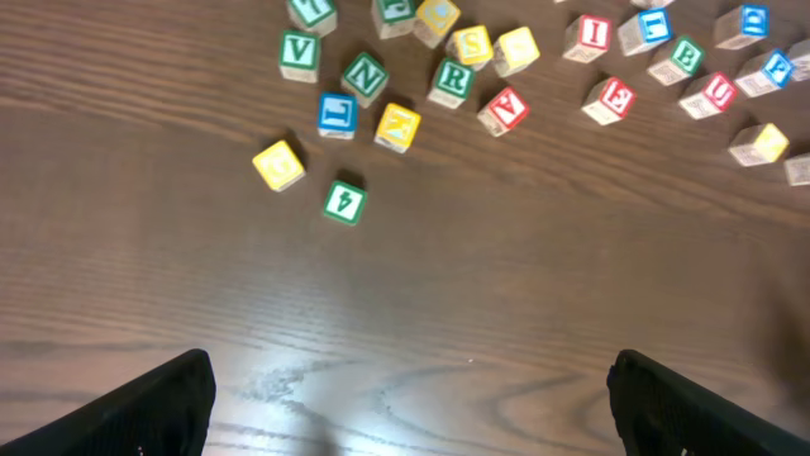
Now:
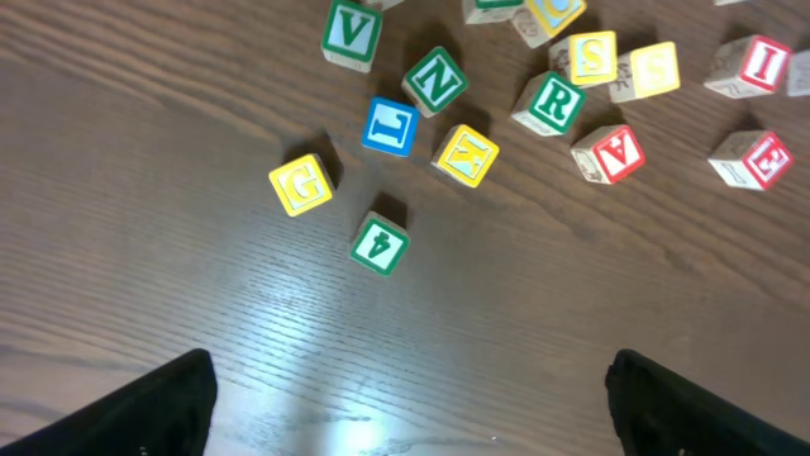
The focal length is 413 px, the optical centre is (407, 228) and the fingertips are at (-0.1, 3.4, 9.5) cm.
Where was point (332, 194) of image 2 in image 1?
[303, 170]
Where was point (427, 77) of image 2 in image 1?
[358, 74]
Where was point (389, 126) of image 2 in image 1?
[336, 112]
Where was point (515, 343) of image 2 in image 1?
[470, 275]
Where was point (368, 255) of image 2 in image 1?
[337, 209]
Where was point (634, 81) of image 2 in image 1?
[507, 57]
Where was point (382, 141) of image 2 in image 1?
[333, 123]
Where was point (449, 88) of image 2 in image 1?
[375, 79]
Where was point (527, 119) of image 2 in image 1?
[437, 96]
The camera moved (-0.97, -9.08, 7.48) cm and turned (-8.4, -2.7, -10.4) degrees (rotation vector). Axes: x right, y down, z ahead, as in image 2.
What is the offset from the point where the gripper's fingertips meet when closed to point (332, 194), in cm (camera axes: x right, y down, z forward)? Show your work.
In image 1: (303, 170)
Lens distortion: small
Corrected for the turn = (303, 170) rotated by (8.4, 2.7, 10.4) degrees = (338, 91)
Shift in y = 91 - 194 = -103 px
Pixels from centre = 91 - 228 = -137 px
Depth = (focal length * move down - pixels from centre * move ahead) / shift = (413 * (-9.08) - (-137) * 7.48) / (-103) = (-3750.04 - (-1024.76)) / (-103) = -2725.28 / (-103) = 26.5 cm
Right of the camera = (x - centre x) * depth / focal length = (332 - 407) * 26.5 / 413 = -4.8 cm
Down from the camera = (y - centre y) * depth / focal length = (194 - 228) * 26.5 / 413 = -2.2 cm
Offset = (right, down, depth) - fingertips = (-4.8, -2.2, 26.5) - (-0.1, 3.4, 9.5) = (-4.7, -5.6, 17.0) cm
If I closed now, would that point be between the fingertips? no
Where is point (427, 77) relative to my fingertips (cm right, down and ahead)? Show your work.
In image 1: (358, 74)
Lens distortion: small
Corrected for the turn = (358, 74) rotated by (8.4, 2.7, 10.4) degrees = (411, -4)
Shift in y = -4 - 77 = -81 px
Pixels from centre = -4 - 228 = -232 px
Depth = (focal length * move down - pixels from centre * move ahead) / shift = (413 * (-9.08) - (-232) * 7.48) / (-81) = (-3750.04 - (-1735.36)) / (-81) = -2014.68 / (-81) = 24.9 cm
Right of the camera = (x - centre x) * depth / focal length = (427 - 407) * 24.9 / 413 = 1.2 cm
Down from the camera = (y - centre y) * depth / focal length = (77 - 228) * 24.9 / 413 = -9.1 cm
Offset = (right, down, depth) - fingertips = (1.2, -9.1, 24.9) - (-0.1, 3.4, 9.5) = (1.3, -12.5, 15.4) cm
If I closed now, would that point be between the fingertips? no
